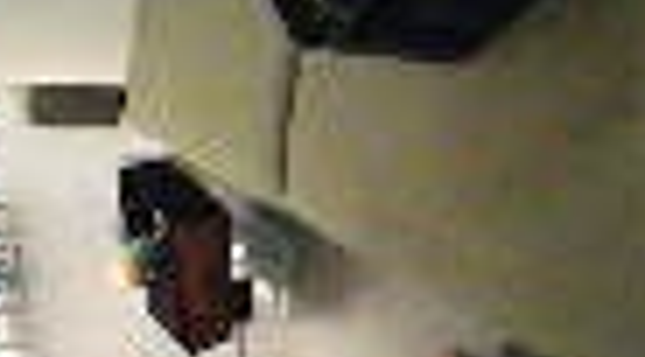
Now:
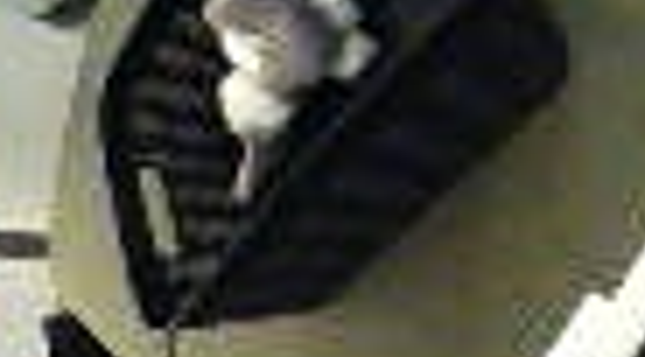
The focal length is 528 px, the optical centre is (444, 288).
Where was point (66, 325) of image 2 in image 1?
[150, 169]
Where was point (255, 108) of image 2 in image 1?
out of view
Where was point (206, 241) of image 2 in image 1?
out of view
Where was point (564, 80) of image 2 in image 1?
out of view
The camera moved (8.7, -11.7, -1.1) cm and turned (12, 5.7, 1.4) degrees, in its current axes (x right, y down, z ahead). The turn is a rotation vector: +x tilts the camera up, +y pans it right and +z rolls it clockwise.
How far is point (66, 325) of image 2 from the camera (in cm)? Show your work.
In image 1: (150, 169)
Lens distortion: too large to triangulate
Depth by eye ≈ 123.3 cm
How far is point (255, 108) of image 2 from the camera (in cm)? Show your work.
In image 1: out of view, so can't triangulate
Depth by eye ≈ 42.2 cm
